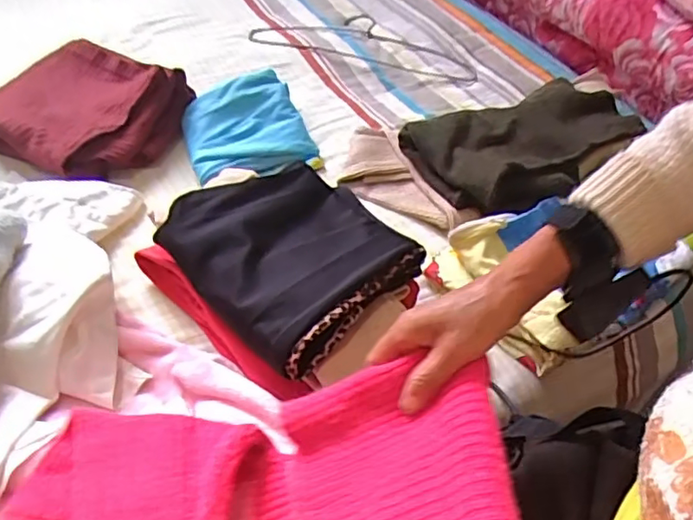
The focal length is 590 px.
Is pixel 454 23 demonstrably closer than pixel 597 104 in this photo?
No

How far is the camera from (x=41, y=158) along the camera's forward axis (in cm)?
74.6

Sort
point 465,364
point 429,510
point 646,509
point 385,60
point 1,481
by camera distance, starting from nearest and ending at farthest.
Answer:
point 646,509, point 429,510, point 465,364, point 1,481, point 385,60

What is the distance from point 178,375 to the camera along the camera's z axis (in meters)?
0.558

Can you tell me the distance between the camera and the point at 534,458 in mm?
455

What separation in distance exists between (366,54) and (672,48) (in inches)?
17.51

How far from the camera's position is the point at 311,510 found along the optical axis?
0.391 meters

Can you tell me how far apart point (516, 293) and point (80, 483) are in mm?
340

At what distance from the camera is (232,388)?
53.3cm

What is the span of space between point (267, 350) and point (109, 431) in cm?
13.9

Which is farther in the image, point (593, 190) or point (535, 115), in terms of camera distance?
point (535, 115)

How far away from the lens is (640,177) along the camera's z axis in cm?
39.5

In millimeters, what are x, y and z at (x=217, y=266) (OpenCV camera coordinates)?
(-124, 8, 586)

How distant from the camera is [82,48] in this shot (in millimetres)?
857

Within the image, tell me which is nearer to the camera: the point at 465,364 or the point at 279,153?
the point at 465,364

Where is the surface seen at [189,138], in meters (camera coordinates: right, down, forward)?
(-0.203, -0.157, 0.811)

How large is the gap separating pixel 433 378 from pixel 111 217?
0.452 m

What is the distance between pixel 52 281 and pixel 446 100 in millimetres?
616

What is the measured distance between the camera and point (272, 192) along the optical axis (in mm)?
639

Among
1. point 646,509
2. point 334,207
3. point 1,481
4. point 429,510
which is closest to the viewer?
point 646,509

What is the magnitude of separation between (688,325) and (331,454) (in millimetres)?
487

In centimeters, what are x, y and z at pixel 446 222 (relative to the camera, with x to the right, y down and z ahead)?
(12.2, -4.3, 70.9)

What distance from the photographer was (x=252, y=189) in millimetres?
634
